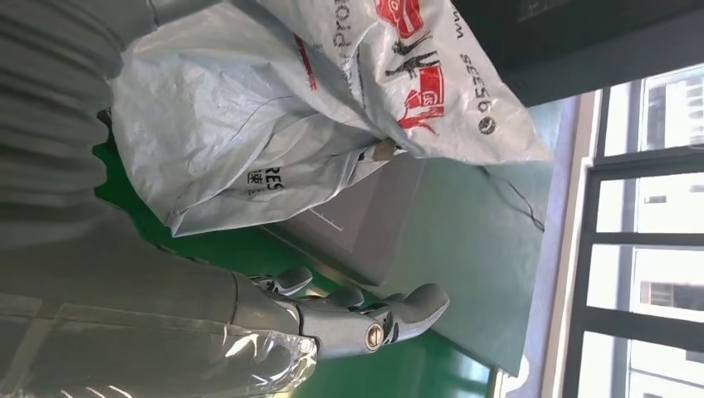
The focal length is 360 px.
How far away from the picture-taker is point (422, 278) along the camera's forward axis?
343 mm
